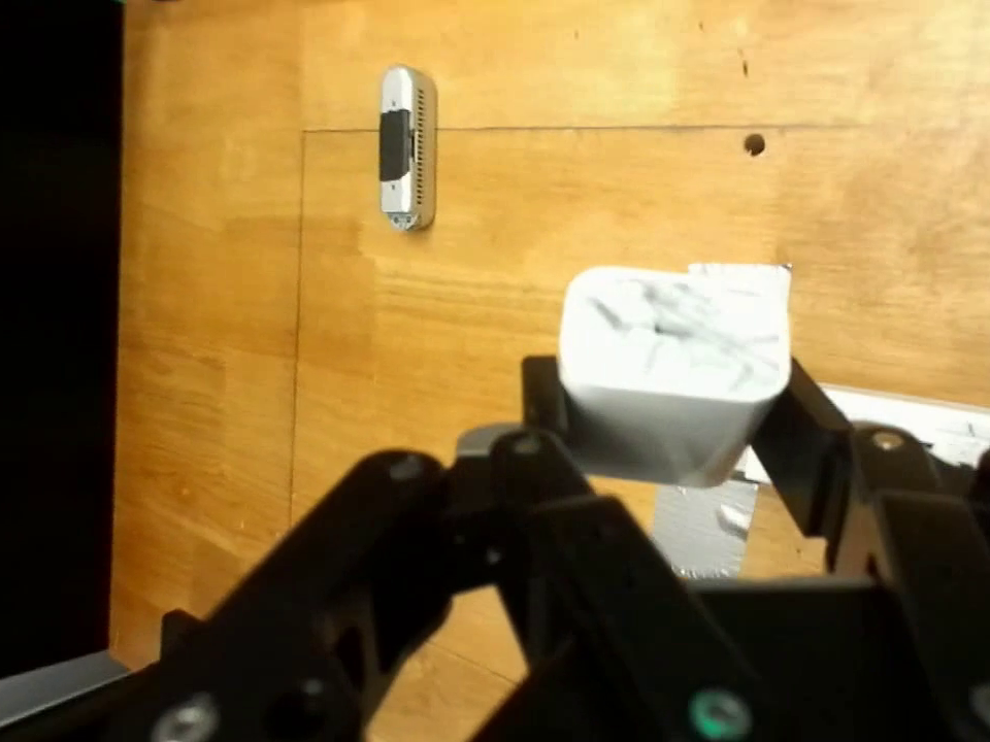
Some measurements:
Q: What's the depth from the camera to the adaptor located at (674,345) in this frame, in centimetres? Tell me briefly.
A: 14.6 cm, roughly.
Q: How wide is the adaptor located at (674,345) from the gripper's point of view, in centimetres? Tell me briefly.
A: Just about 4.3 cm.
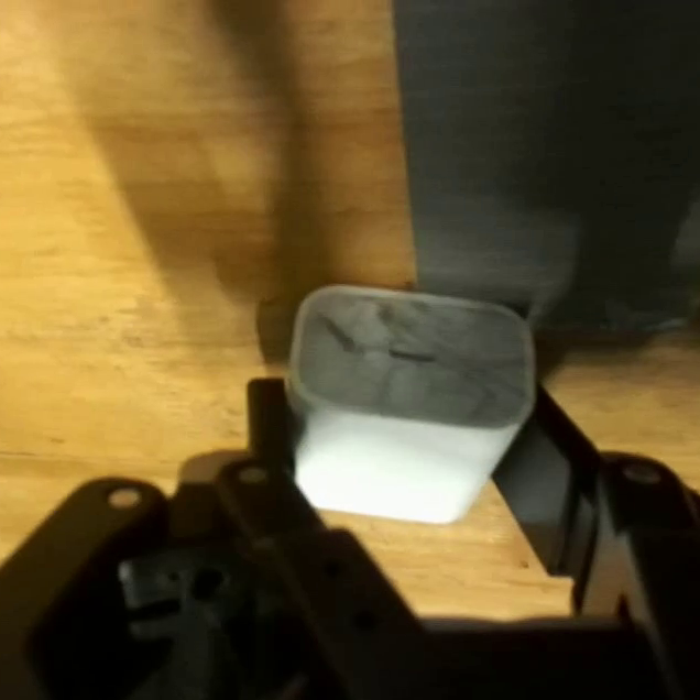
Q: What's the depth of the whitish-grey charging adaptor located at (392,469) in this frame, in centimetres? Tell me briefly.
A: 15.1 cm, roughly.
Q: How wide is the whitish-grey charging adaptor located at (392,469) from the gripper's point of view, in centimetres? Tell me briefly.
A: Just about 4.1 cm.
